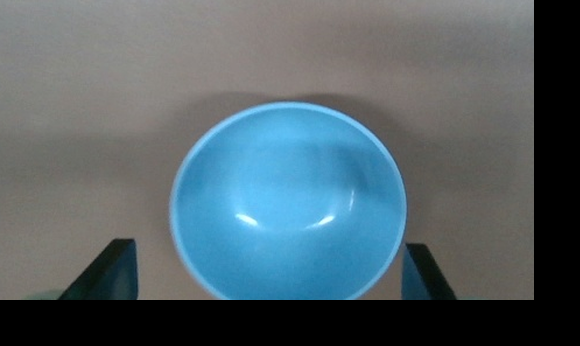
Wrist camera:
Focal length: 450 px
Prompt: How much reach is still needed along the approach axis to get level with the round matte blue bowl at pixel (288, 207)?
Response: 14.4 cm

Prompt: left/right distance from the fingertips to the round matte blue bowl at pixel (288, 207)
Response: Right 0.3 cm

